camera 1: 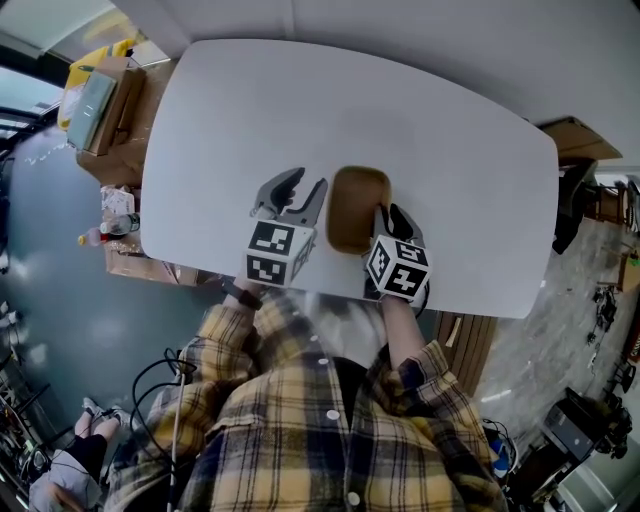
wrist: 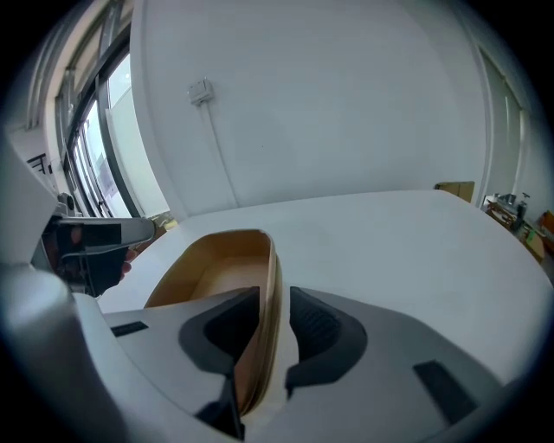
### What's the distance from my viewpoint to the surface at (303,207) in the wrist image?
Approximately 40.2 centimeters.

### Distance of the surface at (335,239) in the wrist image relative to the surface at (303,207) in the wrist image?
Approximately 17.5 centimeters.

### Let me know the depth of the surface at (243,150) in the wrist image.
Approximately 45.5 centimeters.

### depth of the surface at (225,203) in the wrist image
Approximately 56.7 centimeters.

